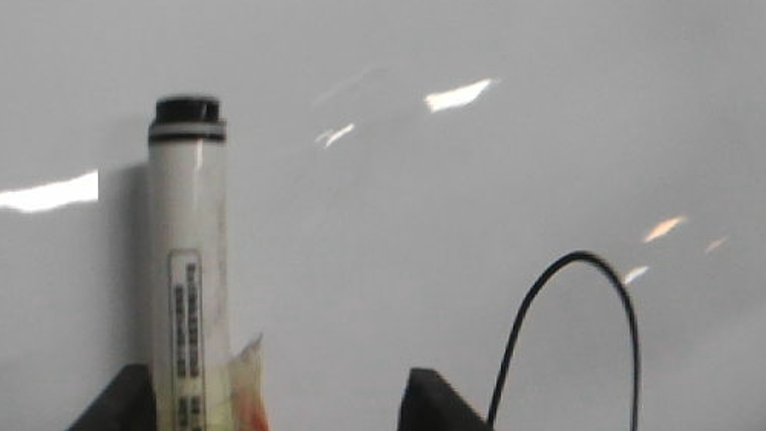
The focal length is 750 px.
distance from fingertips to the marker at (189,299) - 29 mm
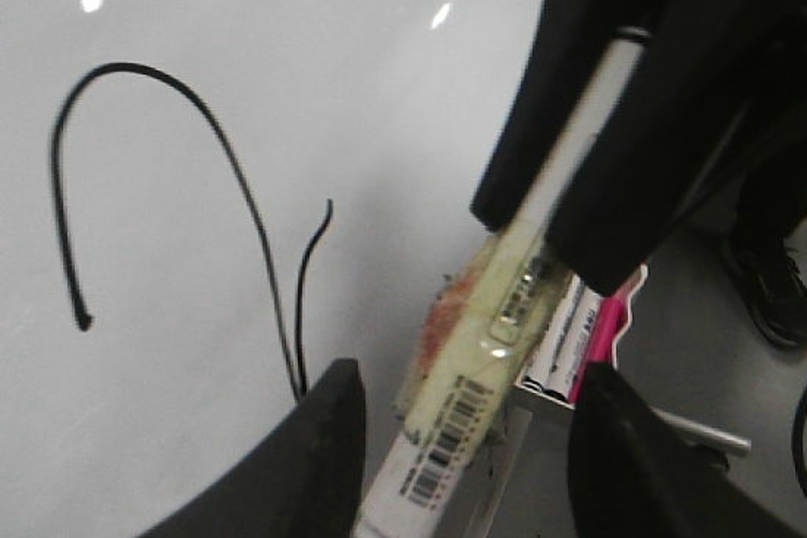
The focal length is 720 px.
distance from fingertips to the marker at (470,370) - 36 mm
